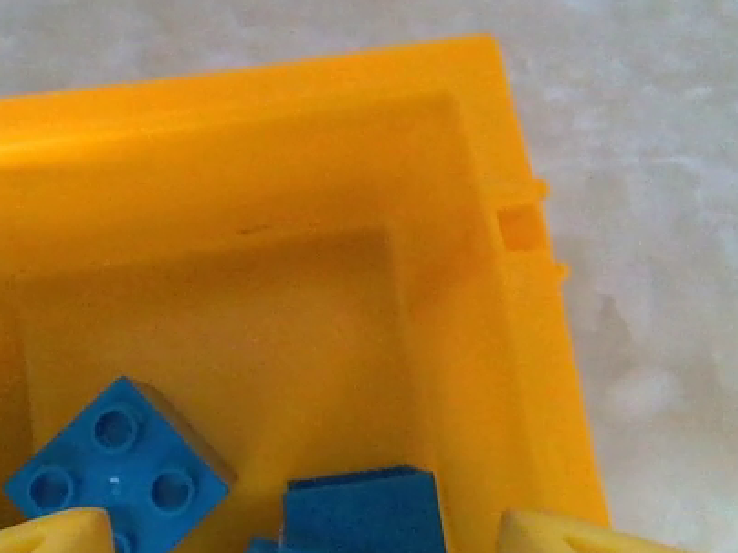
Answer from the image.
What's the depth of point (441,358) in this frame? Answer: Somewhere near 6 inches.
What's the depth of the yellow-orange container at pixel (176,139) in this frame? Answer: Somewhere near 5 inches.
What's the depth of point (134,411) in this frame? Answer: Somewhere near 5 inches.
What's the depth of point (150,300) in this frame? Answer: Somewhere near 7 inches.
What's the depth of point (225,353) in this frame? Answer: Somewhere near 7 inches.
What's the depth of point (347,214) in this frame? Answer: Somewhere near 7 inches.
